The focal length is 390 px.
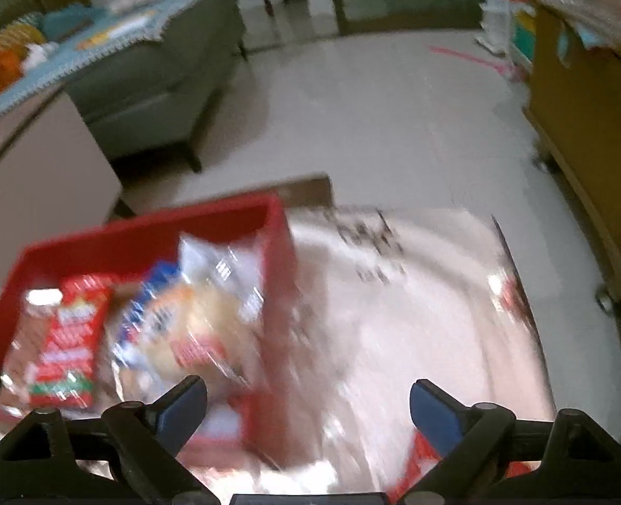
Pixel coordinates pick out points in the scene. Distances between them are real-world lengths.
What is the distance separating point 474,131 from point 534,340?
2.544 feet

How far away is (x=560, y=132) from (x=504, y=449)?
0.682m

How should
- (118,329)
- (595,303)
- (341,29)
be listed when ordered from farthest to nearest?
1. (341,29)
2. (595,303)
3. (118,329)

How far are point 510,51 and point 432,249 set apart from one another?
1.007 meters

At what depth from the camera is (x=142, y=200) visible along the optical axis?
94.5cm

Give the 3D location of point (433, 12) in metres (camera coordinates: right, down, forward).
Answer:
(0.528, -1.061, 1.434)

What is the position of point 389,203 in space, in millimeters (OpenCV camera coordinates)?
(153, -96, 758)

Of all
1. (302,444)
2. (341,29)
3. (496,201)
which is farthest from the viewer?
(341,29)

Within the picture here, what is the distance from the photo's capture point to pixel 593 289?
530mm

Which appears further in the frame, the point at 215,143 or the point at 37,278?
the point at 215,143

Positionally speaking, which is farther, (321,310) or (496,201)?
(496,201)

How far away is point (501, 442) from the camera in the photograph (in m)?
0.072

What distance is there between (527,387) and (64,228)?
0.721 meters

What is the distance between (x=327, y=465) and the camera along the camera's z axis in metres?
0.216

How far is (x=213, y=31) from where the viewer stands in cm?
96.4

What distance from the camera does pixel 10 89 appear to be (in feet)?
2.588

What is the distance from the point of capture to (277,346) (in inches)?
9.44

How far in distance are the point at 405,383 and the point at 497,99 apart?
1022 millimetres

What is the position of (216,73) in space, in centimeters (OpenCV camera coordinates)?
(-27.0, -53.0, 104.7)

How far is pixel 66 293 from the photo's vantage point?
1.001ft

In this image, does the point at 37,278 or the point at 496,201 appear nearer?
the point at 37,278

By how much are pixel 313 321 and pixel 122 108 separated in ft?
2.449

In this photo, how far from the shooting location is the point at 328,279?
31.5 cm
